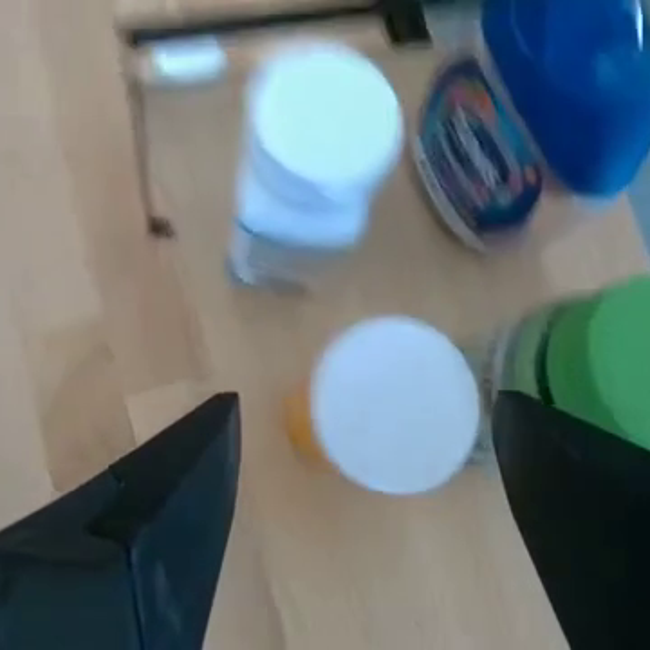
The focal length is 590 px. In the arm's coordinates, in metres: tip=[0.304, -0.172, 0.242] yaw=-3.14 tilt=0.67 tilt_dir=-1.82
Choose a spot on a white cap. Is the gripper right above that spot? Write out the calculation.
White cap: at (392, 381)
Where the gripper would land: (323, 437)
Gap right in the picture ≈ 0.017 m
Gap up in the picture ≈ 0.014 m
Picture right, in the arm's axes = (cos(yaw), sin(yaw)) = (cos(-3.14), sin(-3.14)) = (-1.000, -0.002)
Picture up, in the arm's axes = (-sin(yaw), cos(yaw)) = (0.002, -1.000)
Move = gap right × picture right + gap up × picture up = 0.017 × (-1.000, -0.002) + 0.014 × (0.002, -1.000) = (-0.017, -0.014) m
Goal = tip + move = (0.304, -0.172) + (-0.017, -0.014) = (0.287, -0.186) m
Length of the move = √((-0.017)² + (-0.014)²) = 0.022 m
Lined up (within 0.02 m)? 0.022 ≥ 0.02, so no
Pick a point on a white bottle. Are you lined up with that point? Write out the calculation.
White bottle: at (324, 116)
Where the gripper would land: (323, 437)
Gap right in the picture ≈ -0.005 m
Gap up in the picture ≈ 0.074 m
Picture right, in the arm's axes = (cos(yaw), sin(yaw)) = (cos(-3.14), sin(-3.14)) = (-1.000, -0.002)
Picture up, in the arm's axes = (-sin(yaw), cos(yaw)) = (0.002, -1.000)
Move = gap right × picture right + gap up × picture up = -0.005 × (-1.000, -0.002) + 0.074 × (0.002, -1.000) = (0.005, -0.074) m
Goal = tip + move = (0.304, -0.172) + (0.005, -0.074) = (0.309, -0.246) m
Length of the move = √(0.005² + (-0.074)²) = 0.074 m
Lined up (within 0.02 m)? 0.074 ≥ 0.02, so no
